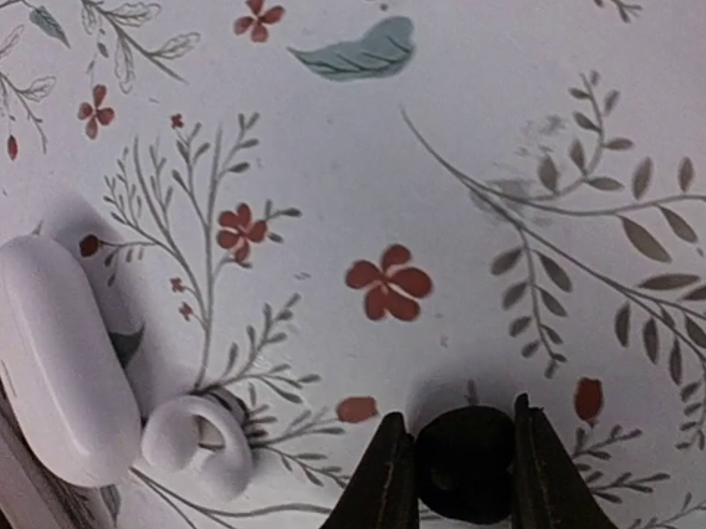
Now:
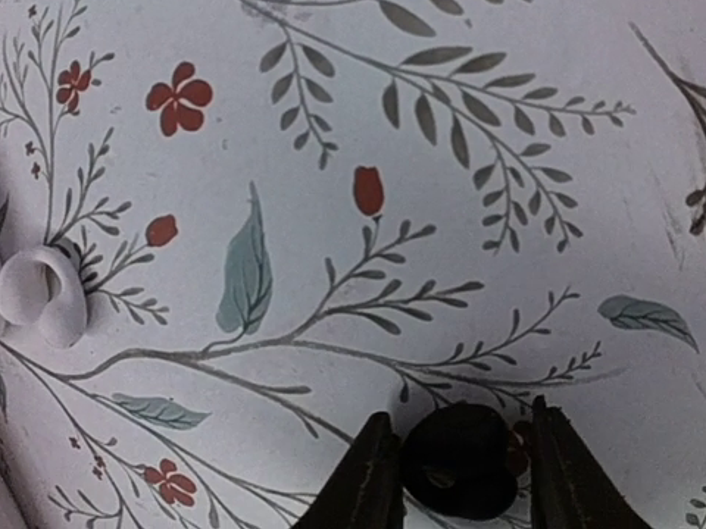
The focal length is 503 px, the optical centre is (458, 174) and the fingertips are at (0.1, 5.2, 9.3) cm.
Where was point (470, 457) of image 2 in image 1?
out of view
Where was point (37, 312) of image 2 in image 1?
[188, 458]
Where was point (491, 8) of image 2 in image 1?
out of view
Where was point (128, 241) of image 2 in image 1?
[313, 412]
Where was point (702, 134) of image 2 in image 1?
out of view
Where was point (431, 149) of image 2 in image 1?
[651, 367]
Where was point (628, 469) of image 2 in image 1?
out of view
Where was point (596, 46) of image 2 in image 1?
out of view
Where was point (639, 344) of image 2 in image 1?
out of view
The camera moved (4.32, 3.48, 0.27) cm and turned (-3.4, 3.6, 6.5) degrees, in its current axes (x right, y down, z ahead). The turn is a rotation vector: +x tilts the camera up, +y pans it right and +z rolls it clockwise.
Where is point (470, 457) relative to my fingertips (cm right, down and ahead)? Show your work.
Same point in image 1: out of view, so can't triangulate
Estimated depth ≈ 9.0 cm
Right of the camera ≈ 0.2 cm
Down from the camera ≈ 5.7 cm
Offset = (right, down, depth) - fingertips = (0.2, 5.7, 9.0) - (0.1, 5.2, 9.3) = (0.1, 0.5, -0.3) cm
Would closing now pinch that exact spot? yes
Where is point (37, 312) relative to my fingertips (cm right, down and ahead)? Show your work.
Same point in image 1: (188, 458)
Lens distortion: too large to triangulate
Estimated depth ≈ 9.2 cm
Right of the camera ≈ -10.6 cm
Down from the camera ≈ 3.5 cm
Offset = (right, down, depth) - fingertips = (-10.6, 3.5, 9.2) - (0.1, 5.2, 9.3) = (-10.7, -1.7, -0.1) cm
Would closing now pinch that exact spot? no
